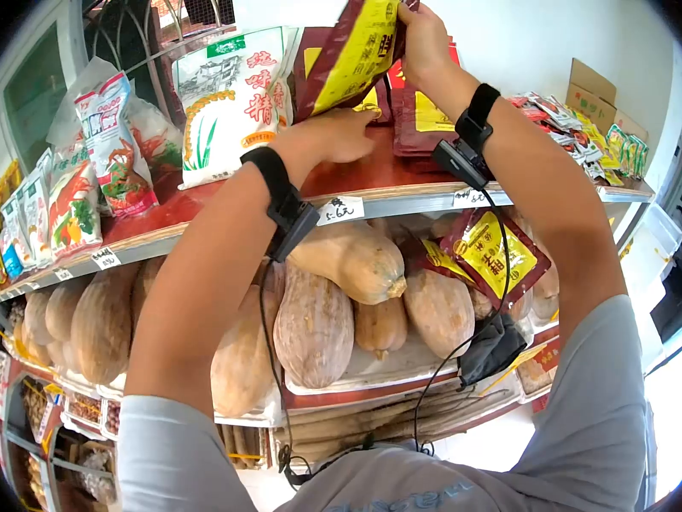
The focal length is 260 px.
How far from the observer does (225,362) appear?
1.337 ft

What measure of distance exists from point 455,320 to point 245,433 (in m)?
0.768

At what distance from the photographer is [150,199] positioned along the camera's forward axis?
0.992 ft

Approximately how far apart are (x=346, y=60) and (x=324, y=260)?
1.040 ft

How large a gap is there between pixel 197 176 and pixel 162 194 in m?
0.080

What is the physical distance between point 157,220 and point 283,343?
0.287 m

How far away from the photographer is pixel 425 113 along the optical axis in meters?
0.342

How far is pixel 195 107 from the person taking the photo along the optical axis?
27.9 cm

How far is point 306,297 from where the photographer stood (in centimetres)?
45.7

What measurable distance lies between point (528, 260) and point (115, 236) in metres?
0.770

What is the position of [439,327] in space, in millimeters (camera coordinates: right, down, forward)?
(178, 128, 440)

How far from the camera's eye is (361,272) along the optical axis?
15.89 inches

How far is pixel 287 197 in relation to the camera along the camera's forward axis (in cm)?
21.5

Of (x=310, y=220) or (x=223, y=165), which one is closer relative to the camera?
(x=310, y=220)

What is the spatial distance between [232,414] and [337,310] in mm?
284

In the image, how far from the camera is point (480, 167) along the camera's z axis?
0.792 feet

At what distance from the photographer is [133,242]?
0.283 metres

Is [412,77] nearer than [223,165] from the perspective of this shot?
Yes

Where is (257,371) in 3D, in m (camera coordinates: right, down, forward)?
(-0.151, 0.204, 0.419)

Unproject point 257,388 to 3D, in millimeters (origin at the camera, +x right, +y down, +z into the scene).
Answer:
(-154, 239, 416)
